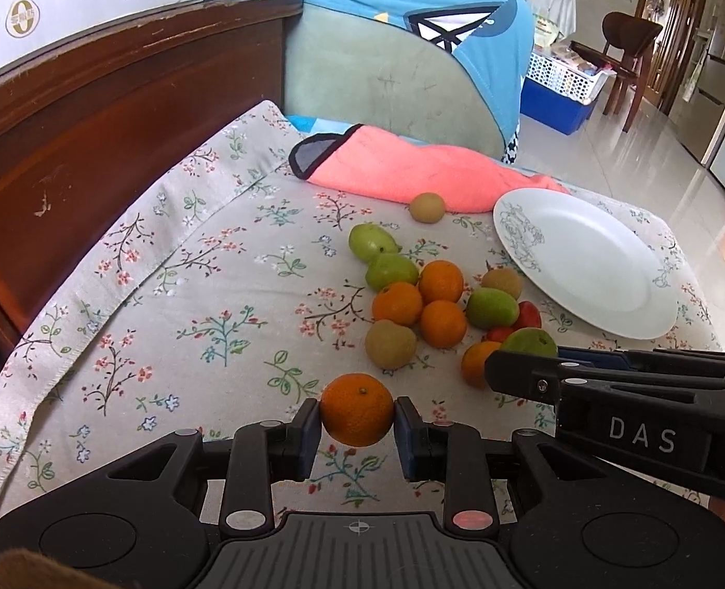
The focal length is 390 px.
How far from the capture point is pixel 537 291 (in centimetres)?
28.5

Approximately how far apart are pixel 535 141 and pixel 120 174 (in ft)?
5.068

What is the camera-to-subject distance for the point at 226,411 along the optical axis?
0.648 ft

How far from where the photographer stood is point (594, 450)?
0.083 m

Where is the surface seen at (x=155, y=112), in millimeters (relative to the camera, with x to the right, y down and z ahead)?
(-174, -156, 269)

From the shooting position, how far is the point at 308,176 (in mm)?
339

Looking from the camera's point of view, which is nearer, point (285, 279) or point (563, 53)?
point (285, 279)

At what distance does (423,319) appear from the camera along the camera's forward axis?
0.767 ft

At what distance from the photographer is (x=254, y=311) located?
247 mm

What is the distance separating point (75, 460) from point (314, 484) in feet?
0.465

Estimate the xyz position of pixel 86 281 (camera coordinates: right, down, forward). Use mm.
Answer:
(-190, -12, 219)

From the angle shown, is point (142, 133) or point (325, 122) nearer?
point (142, 133)

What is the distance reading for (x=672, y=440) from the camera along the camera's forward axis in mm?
62

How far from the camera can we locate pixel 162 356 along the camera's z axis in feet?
0.715

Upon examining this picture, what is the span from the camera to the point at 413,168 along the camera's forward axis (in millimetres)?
357

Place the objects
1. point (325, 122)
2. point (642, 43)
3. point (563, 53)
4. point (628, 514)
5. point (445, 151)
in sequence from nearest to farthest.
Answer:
point (628, 514)
point (445, 151)
point (325, 122)
point (563, 53)
point (642, 43)

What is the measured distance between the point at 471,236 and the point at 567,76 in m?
1.597

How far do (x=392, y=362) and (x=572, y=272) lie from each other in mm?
197

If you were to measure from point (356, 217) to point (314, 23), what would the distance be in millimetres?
312

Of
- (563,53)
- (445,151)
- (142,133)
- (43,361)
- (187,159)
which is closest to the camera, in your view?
(43,361)

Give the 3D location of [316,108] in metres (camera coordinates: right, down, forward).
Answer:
(-0.065, -0.264, 0.502)

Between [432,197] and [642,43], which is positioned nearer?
[432,197]

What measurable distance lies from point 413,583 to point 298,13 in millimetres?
565
